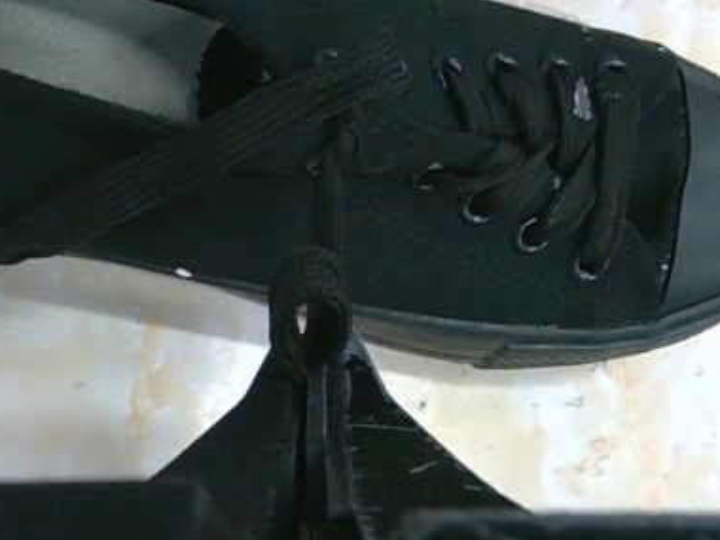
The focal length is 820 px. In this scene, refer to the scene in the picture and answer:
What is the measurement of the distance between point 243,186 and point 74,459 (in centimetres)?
7.9

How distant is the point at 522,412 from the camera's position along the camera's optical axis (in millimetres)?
237

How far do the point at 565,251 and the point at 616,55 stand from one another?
51mm

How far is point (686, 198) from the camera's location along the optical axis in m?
0.20

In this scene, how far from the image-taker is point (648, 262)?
0.20 meters

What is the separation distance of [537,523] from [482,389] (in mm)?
200

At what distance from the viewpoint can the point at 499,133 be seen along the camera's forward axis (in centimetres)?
18.3

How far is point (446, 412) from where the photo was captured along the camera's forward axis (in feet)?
0.74

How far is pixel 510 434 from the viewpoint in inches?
9.24

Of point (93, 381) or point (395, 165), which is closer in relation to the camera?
point (395, 165)

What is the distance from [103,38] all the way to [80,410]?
0.280 feet

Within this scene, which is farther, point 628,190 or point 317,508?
point 628,190

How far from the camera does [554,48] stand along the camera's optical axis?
0.20 m

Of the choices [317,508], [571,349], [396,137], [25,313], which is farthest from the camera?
[571,349]

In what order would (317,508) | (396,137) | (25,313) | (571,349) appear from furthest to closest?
(571,349)
(25,313)
(396,137)
(317,508)

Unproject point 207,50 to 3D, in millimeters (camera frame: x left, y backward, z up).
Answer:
(34, -179, 49)

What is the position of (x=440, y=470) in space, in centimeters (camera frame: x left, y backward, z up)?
(-0.9, -8.9, -2.2)

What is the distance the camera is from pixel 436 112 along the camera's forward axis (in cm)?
17.4

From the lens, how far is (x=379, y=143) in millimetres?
165

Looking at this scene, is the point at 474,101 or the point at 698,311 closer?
the point at 474,101

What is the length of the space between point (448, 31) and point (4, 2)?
0.09m

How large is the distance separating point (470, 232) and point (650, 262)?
0.05 meters

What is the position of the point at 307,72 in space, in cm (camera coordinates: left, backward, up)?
(0.9, -13.8, 3.4)
